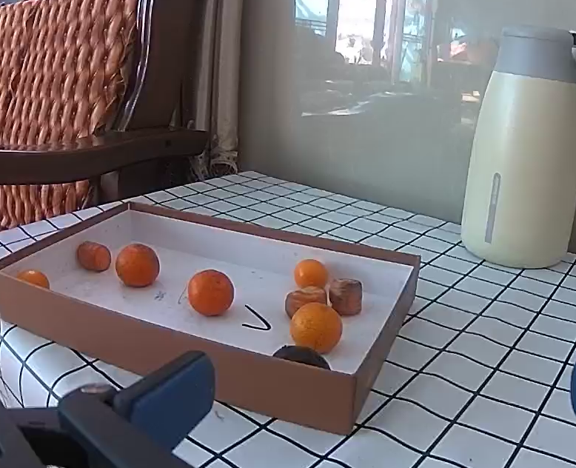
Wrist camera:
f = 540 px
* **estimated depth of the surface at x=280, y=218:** 74.1 cm
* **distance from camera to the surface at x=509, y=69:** 55.7 cm
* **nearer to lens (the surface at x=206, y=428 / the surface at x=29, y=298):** the surface at x=206, y=428
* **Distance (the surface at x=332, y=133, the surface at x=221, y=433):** 64.6 cm
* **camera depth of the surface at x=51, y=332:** 41.6 cm
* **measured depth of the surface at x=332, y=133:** 89.9 cm
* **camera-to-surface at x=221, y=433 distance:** 33.3 cm
